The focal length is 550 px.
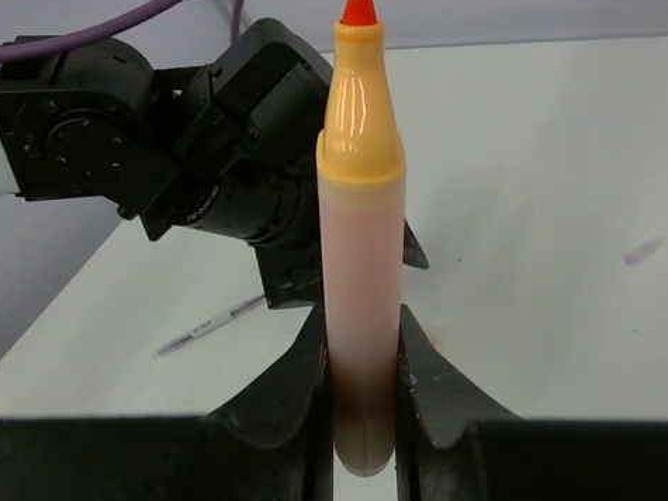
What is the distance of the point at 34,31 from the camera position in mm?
757

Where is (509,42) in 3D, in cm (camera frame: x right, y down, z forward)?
(24.2, -28.6, 73.7)

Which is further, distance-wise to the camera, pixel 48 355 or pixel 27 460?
pixel 48 355

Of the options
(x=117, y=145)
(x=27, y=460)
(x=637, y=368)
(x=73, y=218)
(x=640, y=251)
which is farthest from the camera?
(x=73, y=218)

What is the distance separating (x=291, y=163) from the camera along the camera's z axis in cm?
29.4

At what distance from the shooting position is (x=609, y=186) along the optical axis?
1.635 feet

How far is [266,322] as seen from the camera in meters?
0.576

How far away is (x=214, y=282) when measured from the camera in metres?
0.653

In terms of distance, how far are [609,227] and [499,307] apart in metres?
0.123

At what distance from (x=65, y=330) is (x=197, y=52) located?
516mm

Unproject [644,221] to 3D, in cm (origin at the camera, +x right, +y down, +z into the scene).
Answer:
(27.0, -2.5, 45.9)

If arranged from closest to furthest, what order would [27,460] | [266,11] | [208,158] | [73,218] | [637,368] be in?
[27,460] → [208,158] → [637,368] → [73,218] → [266,11]

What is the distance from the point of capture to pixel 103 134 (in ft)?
0.821

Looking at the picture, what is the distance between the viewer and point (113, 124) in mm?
250

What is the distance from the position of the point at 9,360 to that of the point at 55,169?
0.578 metres

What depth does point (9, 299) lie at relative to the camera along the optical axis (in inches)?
31.28

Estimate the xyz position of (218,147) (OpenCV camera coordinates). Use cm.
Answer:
(-5.8, -5.2, 28.0)

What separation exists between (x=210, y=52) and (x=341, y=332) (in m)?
0.973

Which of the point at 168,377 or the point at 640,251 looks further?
the point at 168,377

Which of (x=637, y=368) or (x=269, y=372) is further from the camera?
(x=637, y=368)

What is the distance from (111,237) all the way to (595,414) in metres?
0.683

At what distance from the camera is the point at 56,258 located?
2.738 feet

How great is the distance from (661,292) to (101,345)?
594 mm
